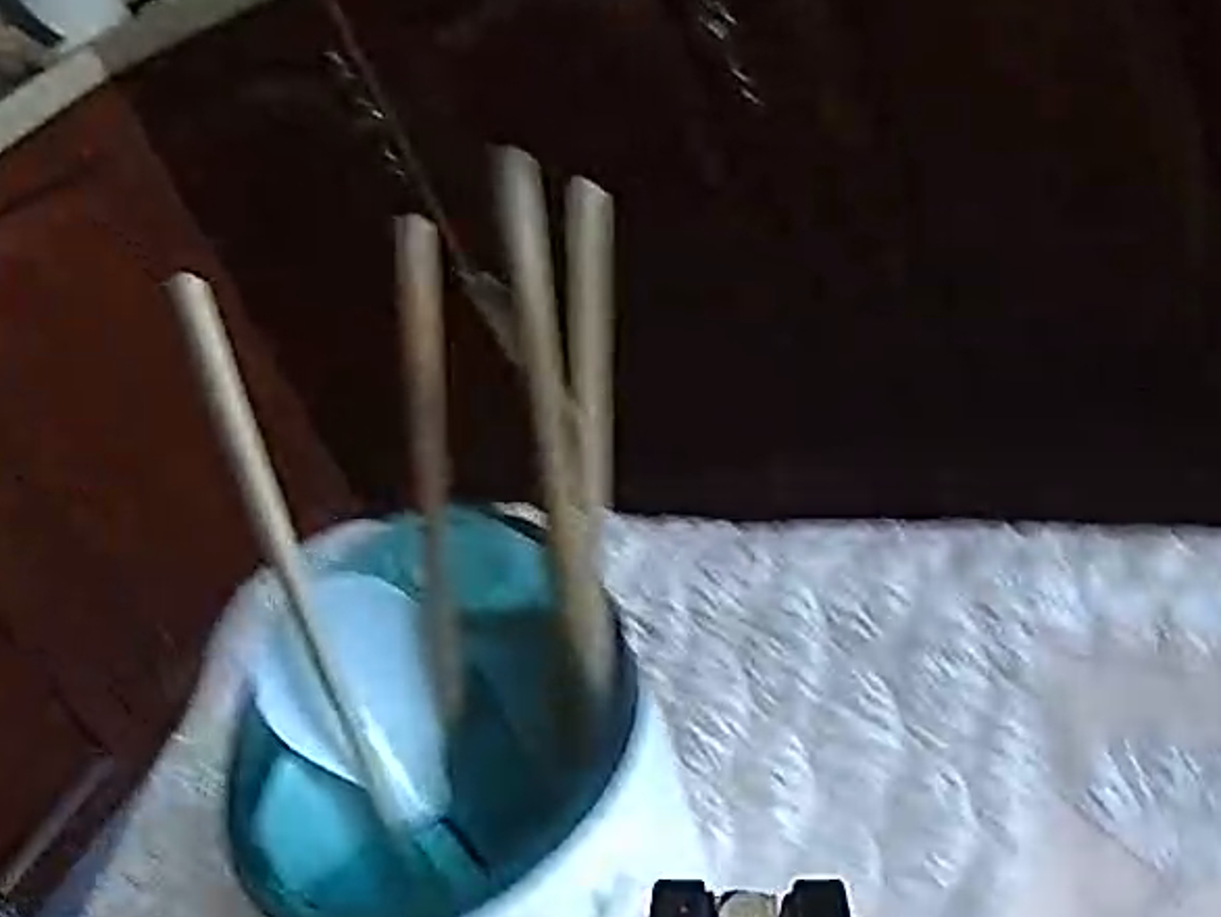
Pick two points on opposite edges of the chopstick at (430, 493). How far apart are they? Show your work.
Actual span: about 14.2 cm
Edges: (417, 215), (441, 716)
Apparent span = sqrt((441 - 417)^2 + (716 - 215)^2) = 502 px
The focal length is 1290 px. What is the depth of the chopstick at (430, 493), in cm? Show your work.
Distance = focal length * actual span / apparent span = 1290 * 14.2 / 502 = 36.5 cm
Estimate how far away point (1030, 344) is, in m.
1.022
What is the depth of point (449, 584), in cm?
35.5
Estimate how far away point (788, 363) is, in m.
1.161
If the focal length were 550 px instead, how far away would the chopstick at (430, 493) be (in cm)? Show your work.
Distance = focal length * actual span / apparent span = 550 * 14.2 / 502 = 15.6 cm
